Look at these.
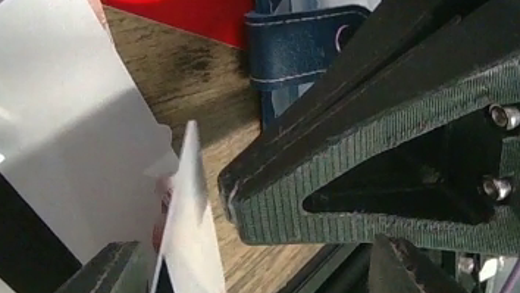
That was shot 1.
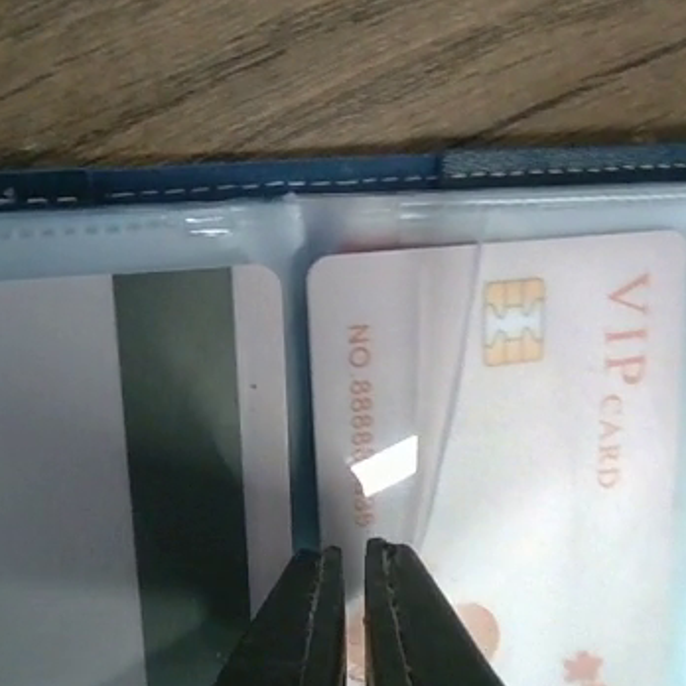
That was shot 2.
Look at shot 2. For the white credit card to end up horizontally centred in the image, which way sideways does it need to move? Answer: Left.
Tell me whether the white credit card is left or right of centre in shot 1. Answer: Left.
